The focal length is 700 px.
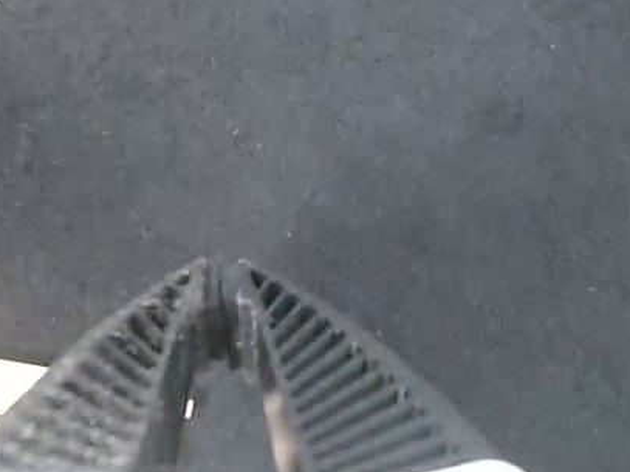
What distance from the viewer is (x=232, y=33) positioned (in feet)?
0.55

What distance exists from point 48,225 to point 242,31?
0.07 metres

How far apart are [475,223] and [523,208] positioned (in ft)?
0.04

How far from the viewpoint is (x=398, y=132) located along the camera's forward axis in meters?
0.17

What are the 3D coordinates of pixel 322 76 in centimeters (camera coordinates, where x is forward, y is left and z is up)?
(16.9, -0.2, 3.9)

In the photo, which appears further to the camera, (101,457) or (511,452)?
(511,452)

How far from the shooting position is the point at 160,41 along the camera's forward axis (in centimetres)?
16.8

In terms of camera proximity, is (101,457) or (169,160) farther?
(169,160)

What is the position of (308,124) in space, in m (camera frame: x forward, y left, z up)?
(0.167, 0.001, 0.027)

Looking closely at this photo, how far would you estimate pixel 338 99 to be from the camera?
0.17 m

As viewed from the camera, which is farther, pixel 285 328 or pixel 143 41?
pixel 143 41

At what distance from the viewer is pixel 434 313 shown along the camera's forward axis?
163mm

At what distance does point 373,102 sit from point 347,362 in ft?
0.27

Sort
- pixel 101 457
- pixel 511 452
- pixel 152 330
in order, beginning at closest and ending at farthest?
pixel 101 457
pixel 152 330
pixel 511 452

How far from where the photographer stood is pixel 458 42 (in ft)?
0.56

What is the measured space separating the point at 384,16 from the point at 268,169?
0.157ft

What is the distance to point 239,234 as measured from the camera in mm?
163

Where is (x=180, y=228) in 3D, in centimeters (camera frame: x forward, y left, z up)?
(16.3, 3.1, 0.2)

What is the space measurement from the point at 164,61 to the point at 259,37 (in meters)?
0.02

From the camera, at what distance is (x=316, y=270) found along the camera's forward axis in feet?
0.54

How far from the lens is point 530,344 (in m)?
0.16

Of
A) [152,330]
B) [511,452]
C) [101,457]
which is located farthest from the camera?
[511,452]
